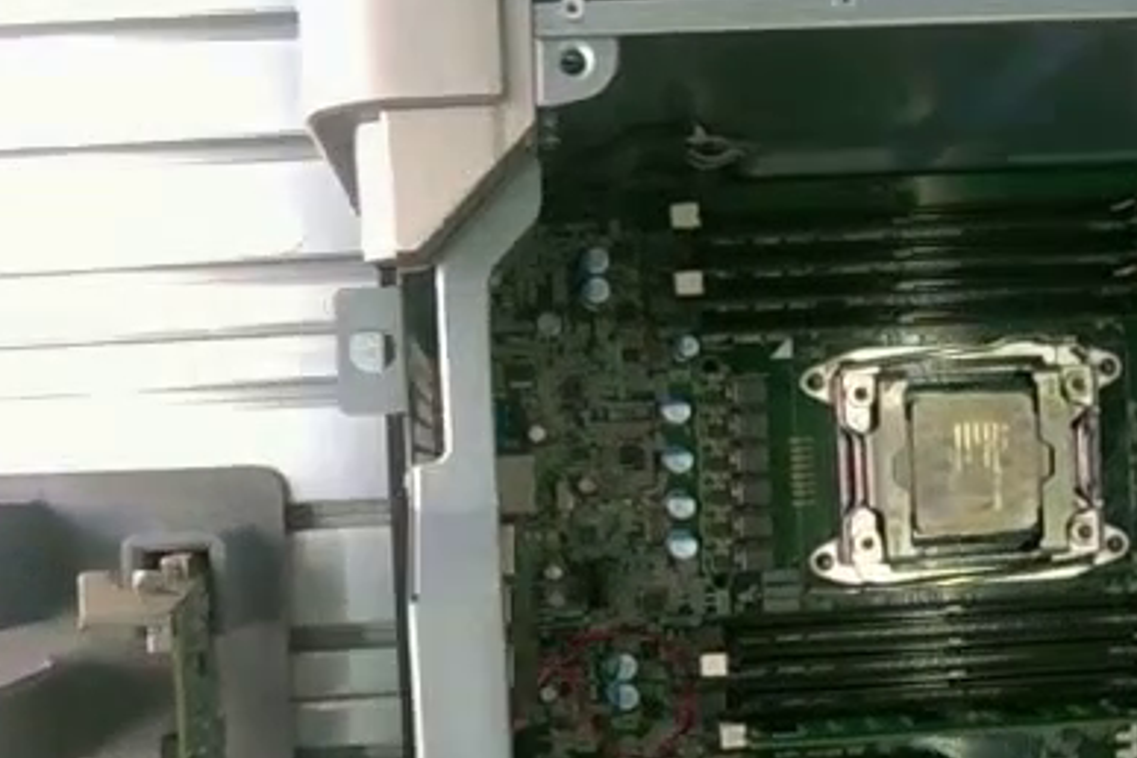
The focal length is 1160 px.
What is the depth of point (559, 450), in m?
0.358
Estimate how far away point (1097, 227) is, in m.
0.358
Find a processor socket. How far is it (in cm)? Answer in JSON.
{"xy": [965, 442], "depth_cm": 35.6}
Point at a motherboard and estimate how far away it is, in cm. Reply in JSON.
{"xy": [900, 483], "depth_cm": 35.7}
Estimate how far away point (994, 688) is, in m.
0.363
